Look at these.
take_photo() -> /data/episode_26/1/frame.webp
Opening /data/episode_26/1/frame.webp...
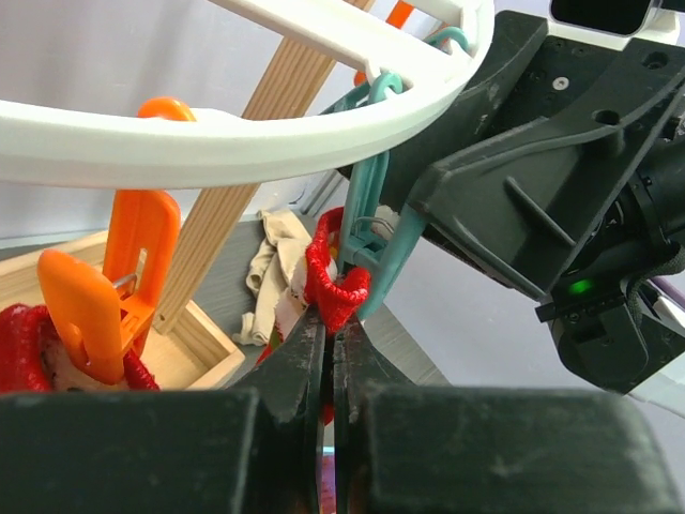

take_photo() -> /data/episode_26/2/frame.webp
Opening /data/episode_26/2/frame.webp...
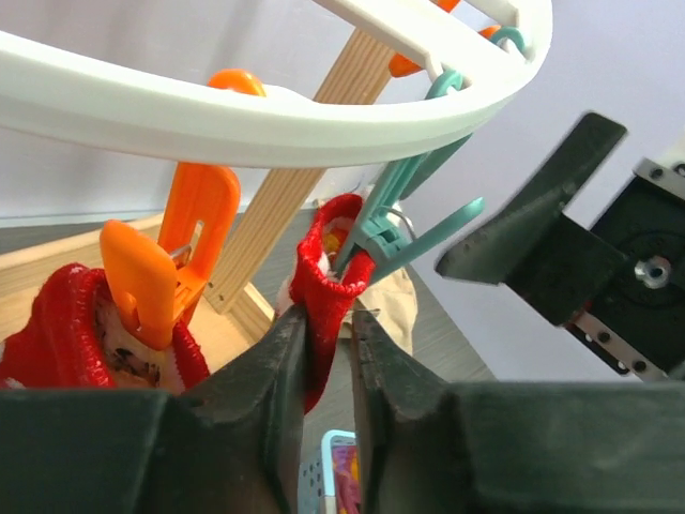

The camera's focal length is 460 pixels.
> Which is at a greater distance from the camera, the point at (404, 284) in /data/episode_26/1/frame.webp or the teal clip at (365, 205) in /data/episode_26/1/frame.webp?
the point at (404, 284) in /data/episode_26/1/frame.webp
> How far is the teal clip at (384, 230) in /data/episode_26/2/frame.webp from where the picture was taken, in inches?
5 inches
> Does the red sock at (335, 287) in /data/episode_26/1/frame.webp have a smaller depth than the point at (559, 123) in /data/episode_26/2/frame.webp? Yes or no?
yes
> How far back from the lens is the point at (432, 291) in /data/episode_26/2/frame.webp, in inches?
37 inches
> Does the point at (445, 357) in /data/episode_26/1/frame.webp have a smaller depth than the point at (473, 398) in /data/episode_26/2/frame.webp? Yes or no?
no
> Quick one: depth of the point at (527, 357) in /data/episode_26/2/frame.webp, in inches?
33 inches
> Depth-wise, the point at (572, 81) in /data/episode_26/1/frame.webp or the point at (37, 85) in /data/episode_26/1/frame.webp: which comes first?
the point at (572, 81) in /data/episode_26/1/frame.webp
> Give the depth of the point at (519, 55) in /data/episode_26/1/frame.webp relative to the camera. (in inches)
7 inches
